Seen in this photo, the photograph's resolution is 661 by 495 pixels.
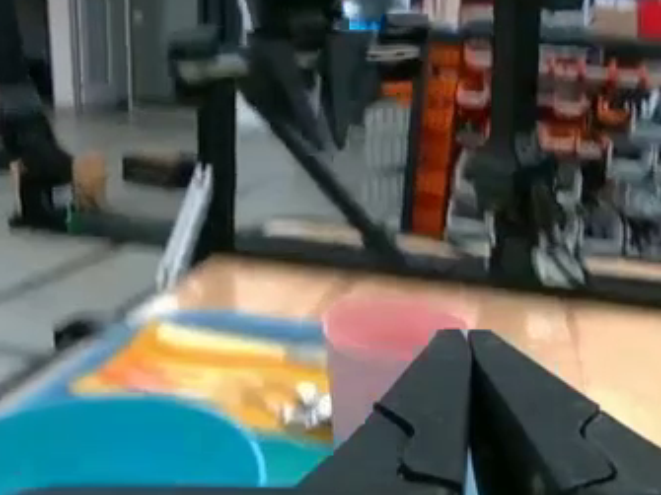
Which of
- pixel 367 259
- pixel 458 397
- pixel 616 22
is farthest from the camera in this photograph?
pixel 616 22

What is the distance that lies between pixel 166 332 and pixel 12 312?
8.542 ft

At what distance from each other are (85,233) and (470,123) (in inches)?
75.07

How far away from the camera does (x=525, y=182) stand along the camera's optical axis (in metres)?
0.672

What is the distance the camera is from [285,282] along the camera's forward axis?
2.428 ft

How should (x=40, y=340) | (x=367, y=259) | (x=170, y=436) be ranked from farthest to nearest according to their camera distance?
(x=40, y=340), (x=367, y=259), (x=170, y=436)

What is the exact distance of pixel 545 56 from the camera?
7.197 feet

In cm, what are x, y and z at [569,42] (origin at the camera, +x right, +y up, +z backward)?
(83.4, 71.7, -213.7)

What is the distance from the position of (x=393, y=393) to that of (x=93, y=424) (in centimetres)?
28.0

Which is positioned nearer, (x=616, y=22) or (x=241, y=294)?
(x=241, y=294)

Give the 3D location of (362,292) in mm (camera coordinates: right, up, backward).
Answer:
(38, -51, -721)

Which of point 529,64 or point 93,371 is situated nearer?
point 93,371

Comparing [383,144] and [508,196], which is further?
[383,144]

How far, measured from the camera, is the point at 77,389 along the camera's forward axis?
470 millimetres

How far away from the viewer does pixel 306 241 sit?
84.2 cm

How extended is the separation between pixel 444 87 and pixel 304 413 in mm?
2262

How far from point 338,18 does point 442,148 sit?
86.66 inches

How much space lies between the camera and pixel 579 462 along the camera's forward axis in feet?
0.191

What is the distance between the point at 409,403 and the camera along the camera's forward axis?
74 millimetres

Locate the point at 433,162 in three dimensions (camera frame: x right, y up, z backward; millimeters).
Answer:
(432, 353, -2620)

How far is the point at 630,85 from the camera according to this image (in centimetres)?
207.5

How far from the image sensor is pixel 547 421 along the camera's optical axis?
0.067m

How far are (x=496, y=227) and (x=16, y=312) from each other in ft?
8.661
